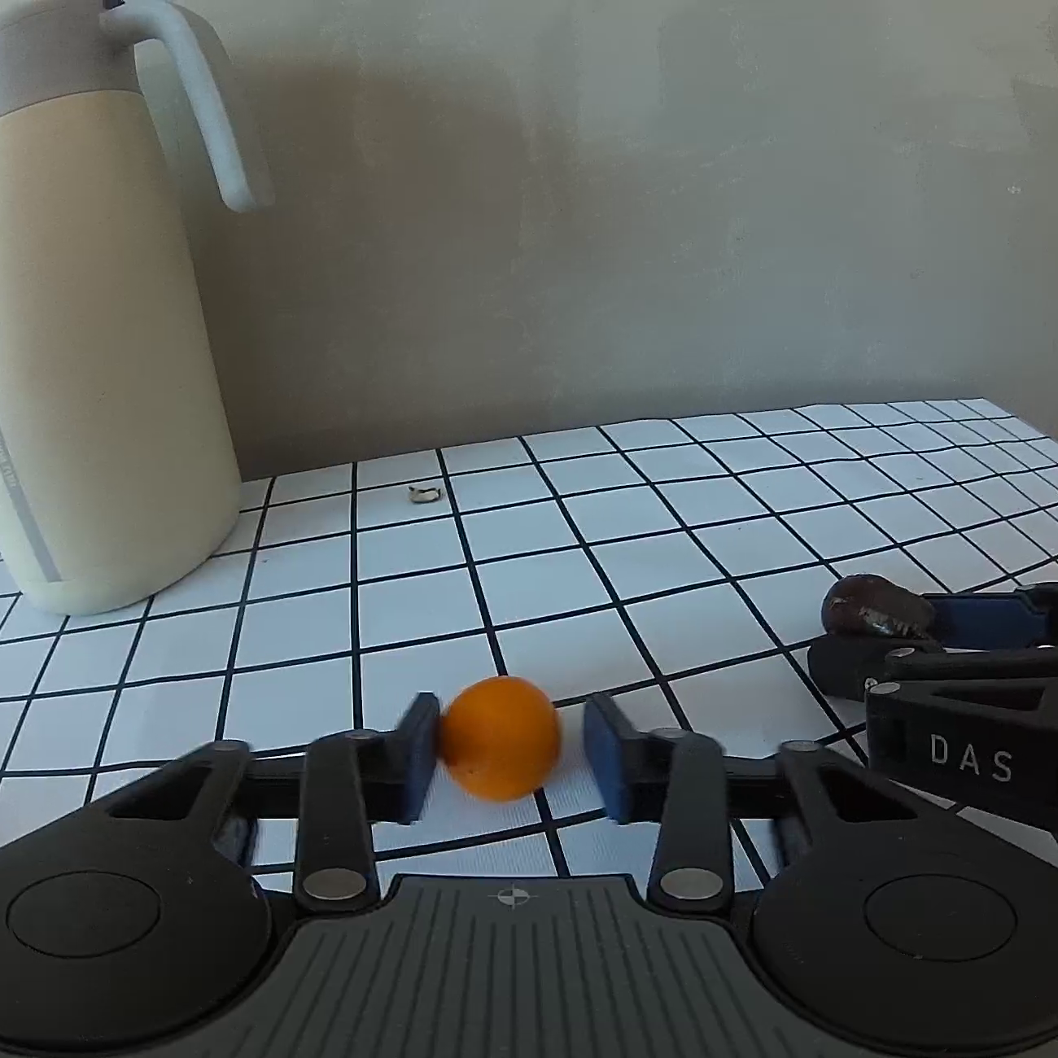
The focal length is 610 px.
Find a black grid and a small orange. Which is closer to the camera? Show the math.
Black grid: at (548, 553), depth ≈ 25.0 cm
Small orange: at (498, 736), depth ≈ 13.2 cm
Depths: 13.2 < 25.0
Closer: small orange
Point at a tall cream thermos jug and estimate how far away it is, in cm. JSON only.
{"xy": [68, 336], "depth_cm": 16.7}
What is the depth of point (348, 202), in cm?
27.5
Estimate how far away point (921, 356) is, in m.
0.396
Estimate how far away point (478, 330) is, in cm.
33.0
